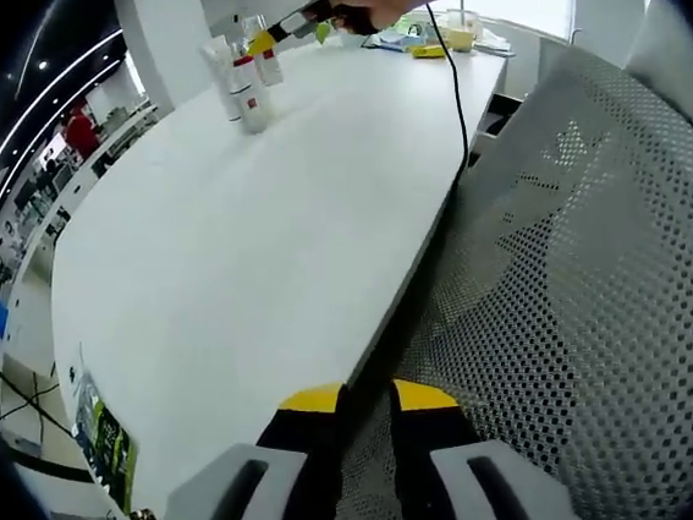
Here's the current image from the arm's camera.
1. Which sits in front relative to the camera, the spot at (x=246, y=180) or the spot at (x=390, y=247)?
the spot at (x=390, y=247)
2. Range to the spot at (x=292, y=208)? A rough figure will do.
approx. 0.24 m
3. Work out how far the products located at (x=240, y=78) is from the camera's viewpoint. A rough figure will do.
approx. 0.31 m
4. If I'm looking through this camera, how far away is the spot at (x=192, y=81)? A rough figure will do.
approx. 1.88 m
